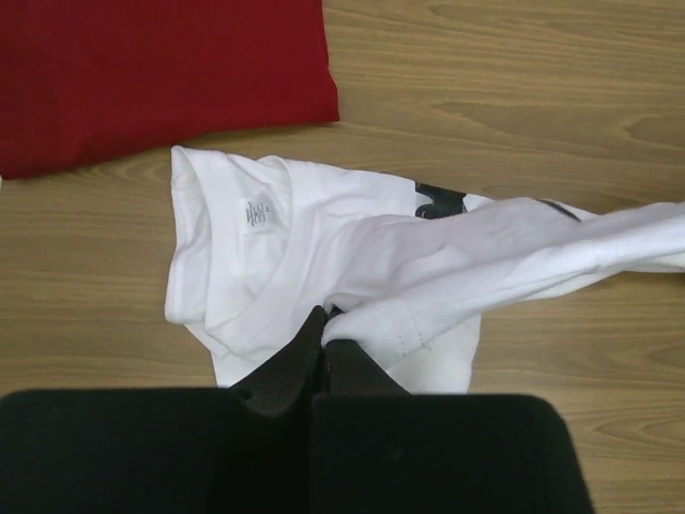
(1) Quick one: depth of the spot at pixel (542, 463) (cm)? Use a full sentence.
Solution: The z-distance from the camera to the spot at pixel (542, 463) is 3.0 cm.
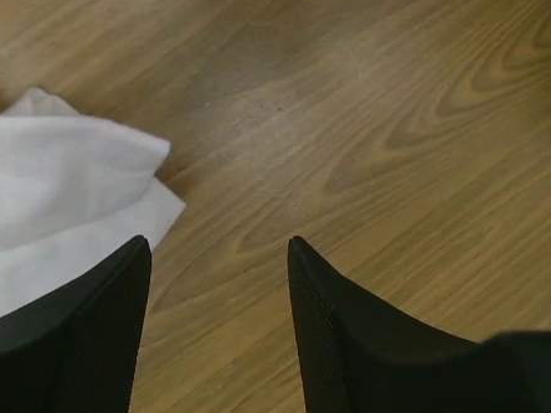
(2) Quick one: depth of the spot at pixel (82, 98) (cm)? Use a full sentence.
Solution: The z-distance from the camera to the spot at pixel (82, 98) is 16.7 cm.
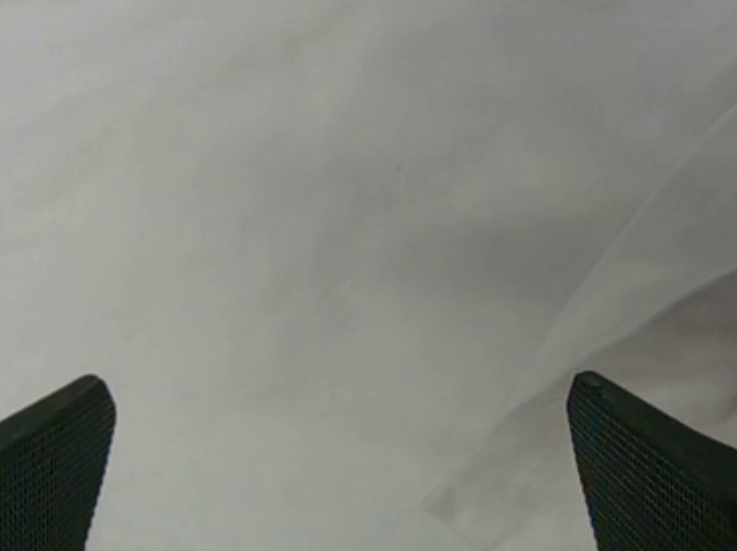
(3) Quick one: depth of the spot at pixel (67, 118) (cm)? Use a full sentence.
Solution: The z-distance from the camera to the spot at pixel (67, 118) is 25.4 cm.
